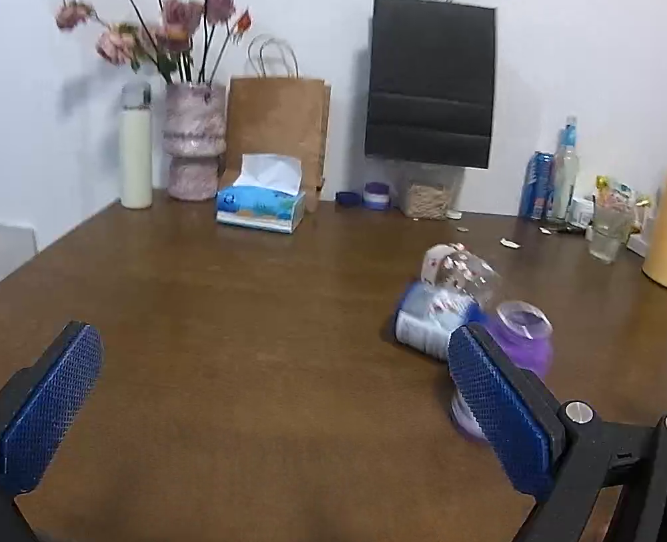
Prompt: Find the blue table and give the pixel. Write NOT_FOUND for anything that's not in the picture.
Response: NOT_FOUND

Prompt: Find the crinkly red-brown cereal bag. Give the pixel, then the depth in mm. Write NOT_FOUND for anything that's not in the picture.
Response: NOT_FOUND

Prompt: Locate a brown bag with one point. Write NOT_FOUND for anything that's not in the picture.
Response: (277, 128)

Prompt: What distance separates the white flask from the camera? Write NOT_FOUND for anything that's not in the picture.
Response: 662 mm

